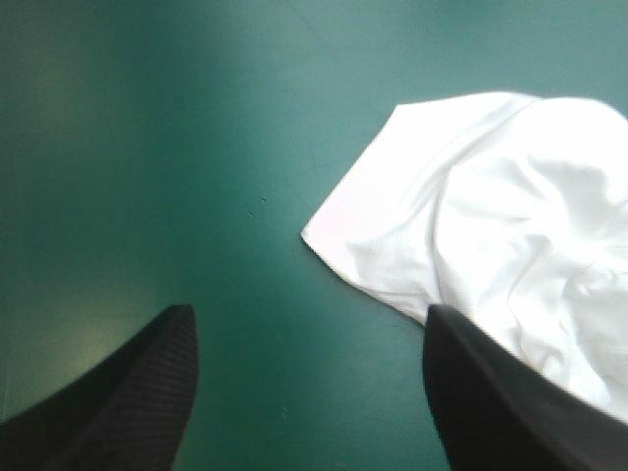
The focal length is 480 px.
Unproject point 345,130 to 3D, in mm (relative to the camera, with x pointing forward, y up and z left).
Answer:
(353, 59, -26)

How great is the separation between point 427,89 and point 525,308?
169 millimetres

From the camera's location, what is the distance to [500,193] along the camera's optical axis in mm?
345

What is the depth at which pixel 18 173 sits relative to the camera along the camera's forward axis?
1.134ft

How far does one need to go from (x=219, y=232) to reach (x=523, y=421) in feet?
0.937

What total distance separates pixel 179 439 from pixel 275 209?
0.241m

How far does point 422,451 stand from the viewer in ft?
1.045

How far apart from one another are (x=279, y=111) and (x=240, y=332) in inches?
6.28

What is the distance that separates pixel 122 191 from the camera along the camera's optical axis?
0.344m

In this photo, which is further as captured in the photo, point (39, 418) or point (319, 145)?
point (319, 145)

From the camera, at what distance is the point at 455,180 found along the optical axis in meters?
0.347

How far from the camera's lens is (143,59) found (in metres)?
0.362

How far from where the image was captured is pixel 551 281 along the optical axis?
33.5 cm

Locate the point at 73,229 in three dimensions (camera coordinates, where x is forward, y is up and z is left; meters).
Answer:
(0.339, -0.012, 0.164)

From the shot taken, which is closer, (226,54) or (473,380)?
(473,380)

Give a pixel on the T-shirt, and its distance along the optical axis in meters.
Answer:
(491, 215), 0.343 meters

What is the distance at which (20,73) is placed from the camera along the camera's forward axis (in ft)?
1.179
